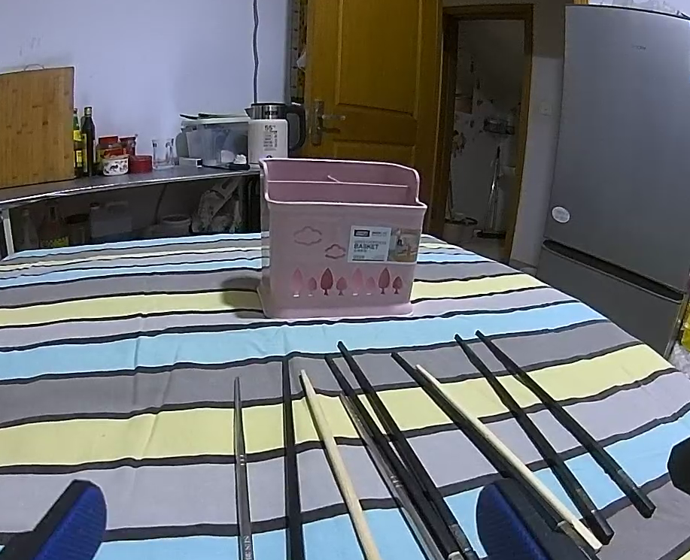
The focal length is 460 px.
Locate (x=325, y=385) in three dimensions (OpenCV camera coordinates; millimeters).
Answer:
(-13, 73, 315)

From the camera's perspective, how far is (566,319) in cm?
45.8

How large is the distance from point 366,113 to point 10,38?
1.47 m

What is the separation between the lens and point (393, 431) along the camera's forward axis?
0.27m

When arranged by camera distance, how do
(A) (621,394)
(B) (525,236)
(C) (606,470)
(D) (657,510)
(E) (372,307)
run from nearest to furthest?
(D) (657,510) < (C) (606,470) < (A) (621,394) < (E) (372,307) < (B) (525,236)

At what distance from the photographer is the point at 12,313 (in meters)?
0.38

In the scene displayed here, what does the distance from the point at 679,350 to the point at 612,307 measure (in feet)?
0.96

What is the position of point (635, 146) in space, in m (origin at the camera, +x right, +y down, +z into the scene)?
(0.809, -0.399, 1.068)

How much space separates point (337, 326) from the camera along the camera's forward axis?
402mm

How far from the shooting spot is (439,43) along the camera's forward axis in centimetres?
210.7

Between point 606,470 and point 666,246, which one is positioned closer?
point 606,470

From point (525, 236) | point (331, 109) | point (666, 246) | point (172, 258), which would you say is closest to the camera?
point (172, 258)

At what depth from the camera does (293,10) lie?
1919 millimetres

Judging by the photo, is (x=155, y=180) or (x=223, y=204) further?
(x=223, y=204)

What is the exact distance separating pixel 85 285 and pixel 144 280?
68 millimetres

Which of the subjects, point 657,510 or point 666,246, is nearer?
point 657,510

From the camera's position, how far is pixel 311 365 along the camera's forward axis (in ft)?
1.11

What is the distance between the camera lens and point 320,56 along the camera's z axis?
5.582 feet

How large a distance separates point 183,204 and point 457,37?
2845mm

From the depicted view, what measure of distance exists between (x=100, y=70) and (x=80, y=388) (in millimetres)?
1638

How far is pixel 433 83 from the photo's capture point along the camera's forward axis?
2.16 meters

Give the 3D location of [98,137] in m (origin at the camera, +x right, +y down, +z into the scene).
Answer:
(-0.899, -0.571, 1.513)

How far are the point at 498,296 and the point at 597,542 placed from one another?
348 mm
